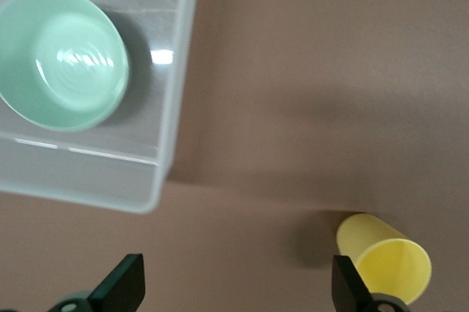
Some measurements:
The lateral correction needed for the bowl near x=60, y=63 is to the left.
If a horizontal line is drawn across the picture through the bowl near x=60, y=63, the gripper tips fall below it.
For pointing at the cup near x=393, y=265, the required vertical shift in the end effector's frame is down.
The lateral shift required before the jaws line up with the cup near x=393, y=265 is 161 millimetres right.
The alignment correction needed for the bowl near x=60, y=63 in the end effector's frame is 188 millimetres left and 138 millimetres up.
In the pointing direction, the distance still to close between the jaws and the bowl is 166 millimetres.
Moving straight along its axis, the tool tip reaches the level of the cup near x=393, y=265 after 183 millimetres.
